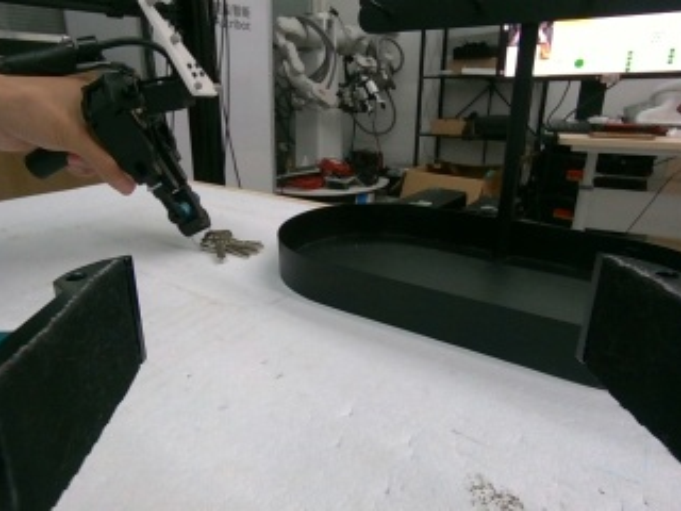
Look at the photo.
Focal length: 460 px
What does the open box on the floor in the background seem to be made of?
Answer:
It seems to be made of cardboard.
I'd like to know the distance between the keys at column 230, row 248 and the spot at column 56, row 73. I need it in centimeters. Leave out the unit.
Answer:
18.9
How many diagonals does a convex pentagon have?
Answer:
A convex pentagon has five diagonals.
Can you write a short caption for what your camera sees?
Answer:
A hand-held gripper reaches for a bunch of keys beside a black oval tray on a white tabletop.
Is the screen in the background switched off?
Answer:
No, the screen is lit up.
